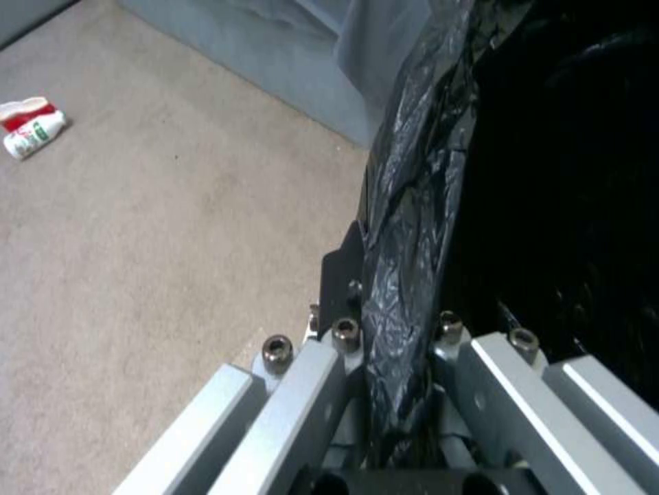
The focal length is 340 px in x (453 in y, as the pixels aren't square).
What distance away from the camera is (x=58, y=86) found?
1.036 metres

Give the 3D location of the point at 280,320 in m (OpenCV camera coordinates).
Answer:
(-0.078, 0.080, 0.521)

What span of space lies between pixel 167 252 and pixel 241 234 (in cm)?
14.5

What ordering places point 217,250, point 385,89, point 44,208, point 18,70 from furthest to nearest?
point 18,70, point 44,208, point 217,250, point 385,89

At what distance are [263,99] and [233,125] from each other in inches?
3.58

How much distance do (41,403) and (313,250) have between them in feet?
1.507

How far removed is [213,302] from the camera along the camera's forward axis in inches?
21.95

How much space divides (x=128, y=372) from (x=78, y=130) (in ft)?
2.116

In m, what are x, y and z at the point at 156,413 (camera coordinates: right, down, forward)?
(-0.251, 0.175, 0.480)

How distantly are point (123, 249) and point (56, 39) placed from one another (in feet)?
3.280

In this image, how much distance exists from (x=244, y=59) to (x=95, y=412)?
0.625 m

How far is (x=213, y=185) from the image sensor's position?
69.3cm

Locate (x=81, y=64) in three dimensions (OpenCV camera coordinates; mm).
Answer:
(-813, -457, 1083)

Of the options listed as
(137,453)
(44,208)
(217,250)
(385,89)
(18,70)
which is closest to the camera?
(137,453)

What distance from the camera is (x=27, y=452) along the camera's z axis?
48.2 centimetres

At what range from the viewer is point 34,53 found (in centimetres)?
118.7

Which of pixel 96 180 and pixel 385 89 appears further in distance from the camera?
pixel 96 180

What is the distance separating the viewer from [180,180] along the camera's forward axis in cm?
72.1

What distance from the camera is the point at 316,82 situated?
0.651m

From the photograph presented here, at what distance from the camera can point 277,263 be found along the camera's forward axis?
574 millimetres

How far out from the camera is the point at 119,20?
1.196m

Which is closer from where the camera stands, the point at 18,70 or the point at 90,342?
the point at 90,342

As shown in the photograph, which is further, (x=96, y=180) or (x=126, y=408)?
(x=96, y=180)
